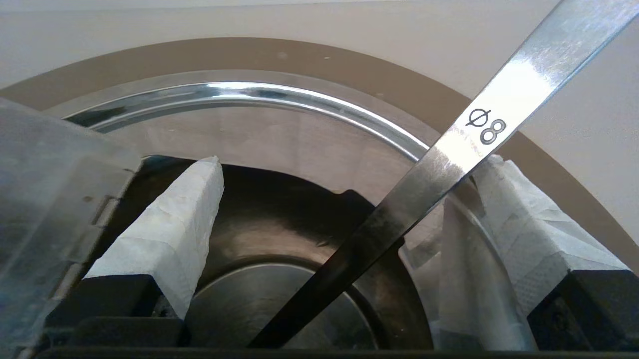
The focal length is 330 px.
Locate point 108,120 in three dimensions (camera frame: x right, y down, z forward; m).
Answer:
(-0.110, -0.033, 0.168)

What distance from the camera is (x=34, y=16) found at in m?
0.20

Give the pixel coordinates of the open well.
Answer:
(249, 92)

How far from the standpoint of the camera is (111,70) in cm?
18.4

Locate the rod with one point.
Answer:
[489, 124]

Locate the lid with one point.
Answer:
(44, 189)

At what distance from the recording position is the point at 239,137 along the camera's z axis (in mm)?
174

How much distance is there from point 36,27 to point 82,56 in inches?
1.60

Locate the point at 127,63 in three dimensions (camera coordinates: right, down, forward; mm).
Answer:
(-113, -70, 187)

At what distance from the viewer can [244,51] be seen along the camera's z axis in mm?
201

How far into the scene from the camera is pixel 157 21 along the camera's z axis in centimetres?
20.6

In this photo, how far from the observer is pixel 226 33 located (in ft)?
0.68

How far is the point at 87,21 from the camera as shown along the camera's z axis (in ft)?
0.67

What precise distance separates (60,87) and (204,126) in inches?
3.27

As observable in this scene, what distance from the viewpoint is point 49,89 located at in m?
0.17
